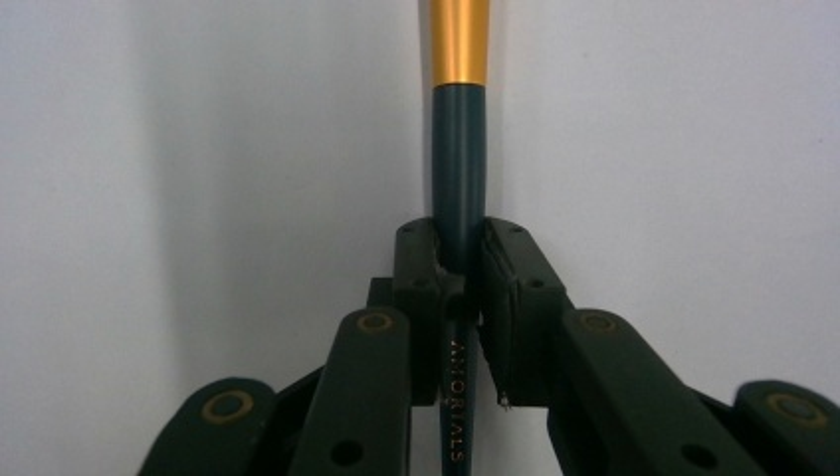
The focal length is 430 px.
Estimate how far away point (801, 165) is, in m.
0.110
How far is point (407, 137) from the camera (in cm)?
10.7
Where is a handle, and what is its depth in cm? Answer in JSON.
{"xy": [460, 179], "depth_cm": 8.5}
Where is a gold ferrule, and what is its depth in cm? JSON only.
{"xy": [460, 40], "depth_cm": 8.2}
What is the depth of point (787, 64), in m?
0.108
